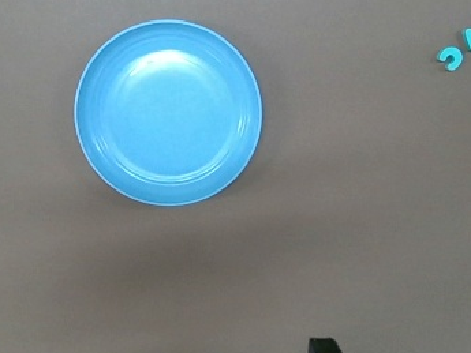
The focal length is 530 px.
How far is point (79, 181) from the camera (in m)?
0.594
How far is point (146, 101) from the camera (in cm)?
57.2
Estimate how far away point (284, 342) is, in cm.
63.2
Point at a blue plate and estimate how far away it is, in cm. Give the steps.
Location: (169, 100)
Endpoints: (75, 113), (261, 113)
Size in pixels = 261 - 75 = 186 px
True size ~ 19.6 cm
Depth = focal length * true size / size in pixels = 530 * 19.6 / 186 = 55.8 cm
